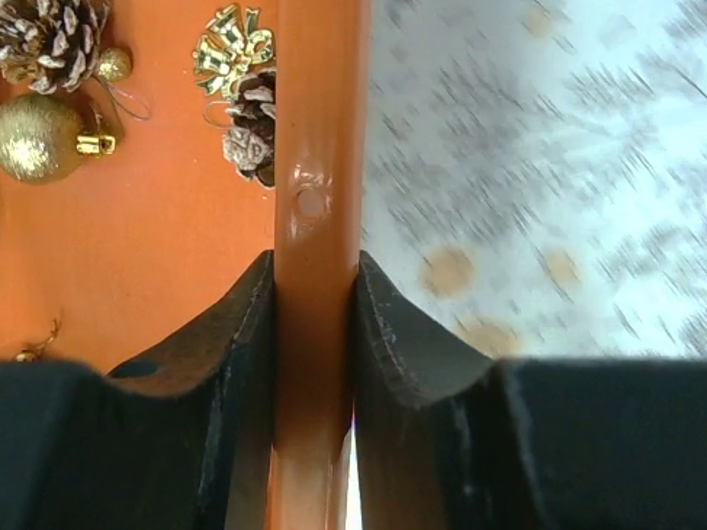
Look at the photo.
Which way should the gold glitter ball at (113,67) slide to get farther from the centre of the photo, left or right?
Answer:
left
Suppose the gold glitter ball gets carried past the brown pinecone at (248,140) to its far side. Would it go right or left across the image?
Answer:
right
